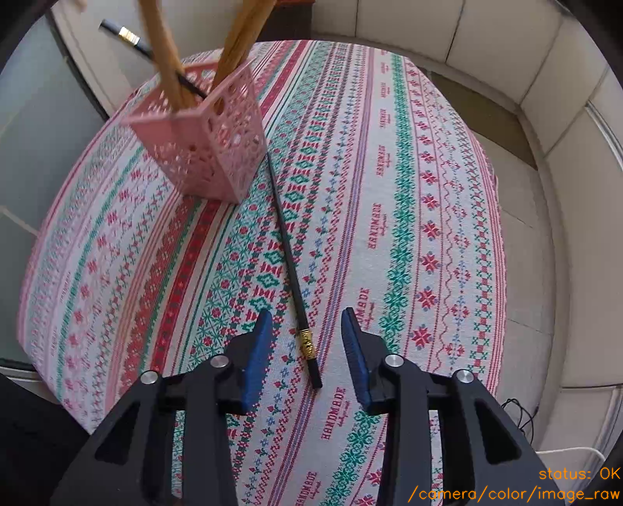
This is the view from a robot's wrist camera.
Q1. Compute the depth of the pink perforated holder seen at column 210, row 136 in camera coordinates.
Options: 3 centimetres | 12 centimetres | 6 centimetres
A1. 12 centimetres

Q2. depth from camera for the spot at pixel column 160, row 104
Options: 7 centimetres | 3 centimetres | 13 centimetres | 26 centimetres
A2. 13 centimetres

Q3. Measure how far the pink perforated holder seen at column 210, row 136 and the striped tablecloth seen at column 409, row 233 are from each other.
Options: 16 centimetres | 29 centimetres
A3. 16 centimetres

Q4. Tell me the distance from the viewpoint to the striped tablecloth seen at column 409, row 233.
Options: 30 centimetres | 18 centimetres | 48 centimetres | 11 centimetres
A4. 18 centimetres

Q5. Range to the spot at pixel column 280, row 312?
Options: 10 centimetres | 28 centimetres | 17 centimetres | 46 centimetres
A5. 17 centimetres

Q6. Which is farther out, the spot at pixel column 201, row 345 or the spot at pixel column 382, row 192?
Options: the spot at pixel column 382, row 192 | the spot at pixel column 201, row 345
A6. the spot at pixel column 382, row 192

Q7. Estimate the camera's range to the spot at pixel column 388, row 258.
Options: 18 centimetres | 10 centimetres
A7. 18 centimetres

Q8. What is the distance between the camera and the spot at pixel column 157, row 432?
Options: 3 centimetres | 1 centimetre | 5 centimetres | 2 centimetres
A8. 5 centimetres

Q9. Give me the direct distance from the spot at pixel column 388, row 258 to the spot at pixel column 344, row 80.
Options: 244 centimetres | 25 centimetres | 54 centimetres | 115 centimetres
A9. 25 centimetres

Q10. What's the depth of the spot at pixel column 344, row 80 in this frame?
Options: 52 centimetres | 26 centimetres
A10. 26 centimetres

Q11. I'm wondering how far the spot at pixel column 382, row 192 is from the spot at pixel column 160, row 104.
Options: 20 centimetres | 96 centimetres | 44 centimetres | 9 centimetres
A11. 20 centimetres

